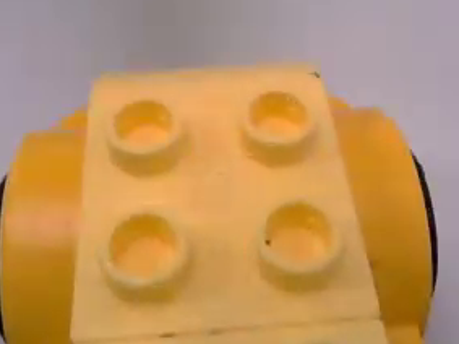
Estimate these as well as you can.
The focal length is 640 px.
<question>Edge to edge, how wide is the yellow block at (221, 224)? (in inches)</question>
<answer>Roughly 1.2 inches.</answer>
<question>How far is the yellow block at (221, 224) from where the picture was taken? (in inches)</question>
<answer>Around 2.8 inches.</answer>
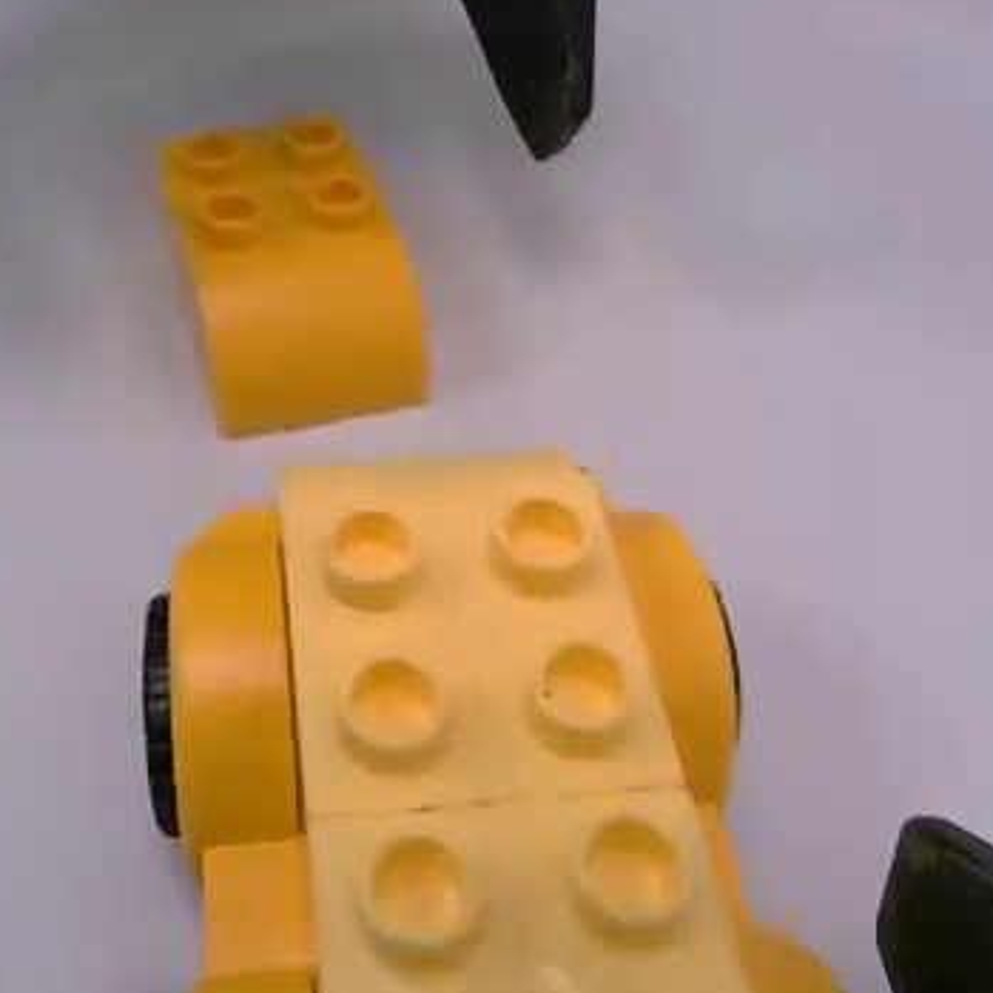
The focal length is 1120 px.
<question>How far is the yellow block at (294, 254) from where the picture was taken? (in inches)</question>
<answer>Around 6.5 inches.</answer>
